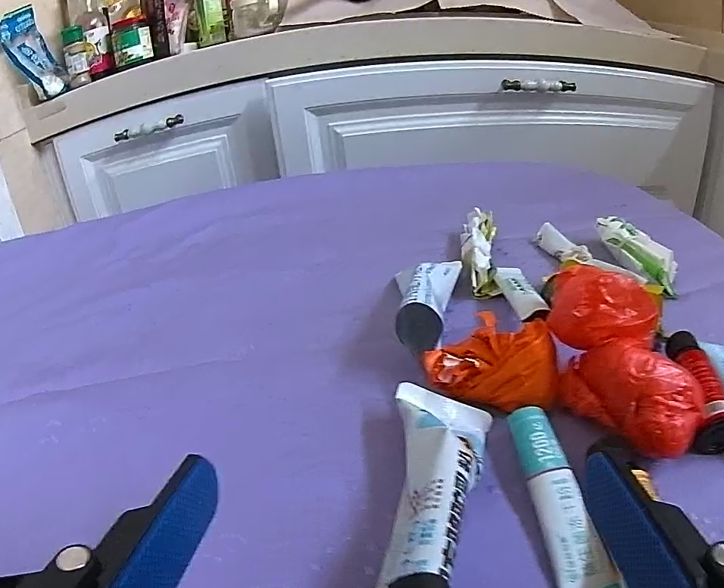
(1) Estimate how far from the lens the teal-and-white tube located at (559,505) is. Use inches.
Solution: 5.7
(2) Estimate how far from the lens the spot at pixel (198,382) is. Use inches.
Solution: 9.5
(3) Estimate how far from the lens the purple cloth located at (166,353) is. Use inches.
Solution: 10.4
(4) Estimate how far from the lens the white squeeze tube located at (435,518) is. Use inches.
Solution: 4.9
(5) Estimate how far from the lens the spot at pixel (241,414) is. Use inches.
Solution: 8.5
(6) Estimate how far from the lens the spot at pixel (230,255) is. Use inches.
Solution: 14.3
